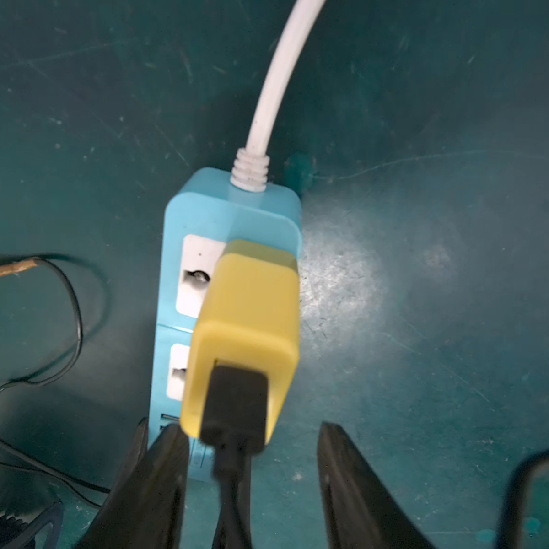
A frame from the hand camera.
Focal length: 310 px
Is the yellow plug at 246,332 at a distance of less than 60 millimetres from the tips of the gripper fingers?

yes

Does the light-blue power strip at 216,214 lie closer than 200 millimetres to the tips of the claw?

yes

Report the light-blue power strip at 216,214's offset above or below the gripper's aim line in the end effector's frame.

up 57 millimetres

